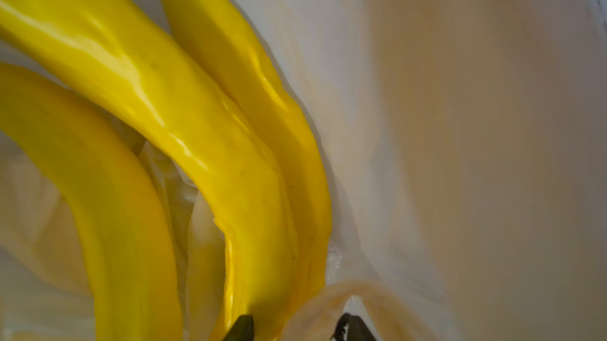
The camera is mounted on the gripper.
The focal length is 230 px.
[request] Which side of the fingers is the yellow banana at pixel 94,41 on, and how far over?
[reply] left by 6.6 centimetres
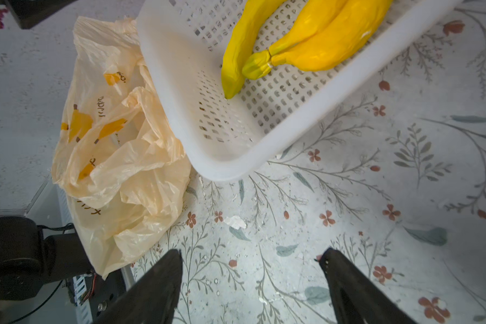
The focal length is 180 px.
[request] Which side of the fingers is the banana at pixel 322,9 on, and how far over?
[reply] right by 6.4 centimetres
